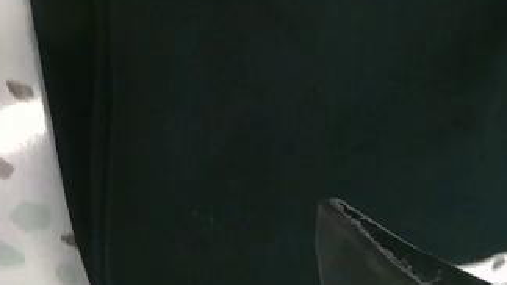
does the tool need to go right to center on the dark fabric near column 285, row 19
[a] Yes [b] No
a

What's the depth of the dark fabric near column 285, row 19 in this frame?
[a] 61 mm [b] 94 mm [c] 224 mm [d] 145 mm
c

